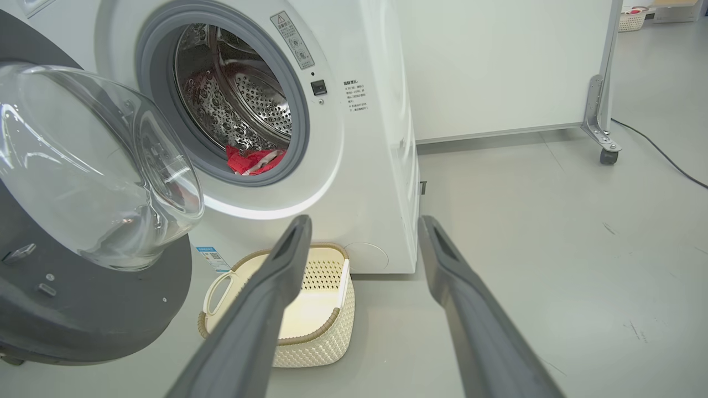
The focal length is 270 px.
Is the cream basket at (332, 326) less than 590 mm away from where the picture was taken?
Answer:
Yes.
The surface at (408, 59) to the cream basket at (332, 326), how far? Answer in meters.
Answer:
About 0.745 m.
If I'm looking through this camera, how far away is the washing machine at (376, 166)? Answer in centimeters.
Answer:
About 40.9 cm.
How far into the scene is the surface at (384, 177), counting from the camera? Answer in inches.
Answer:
About 16.5 in.
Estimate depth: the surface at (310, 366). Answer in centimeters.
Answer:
About 46.9 cm.
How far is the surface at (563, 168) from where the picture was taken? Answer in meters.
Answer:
About 0.712 m.
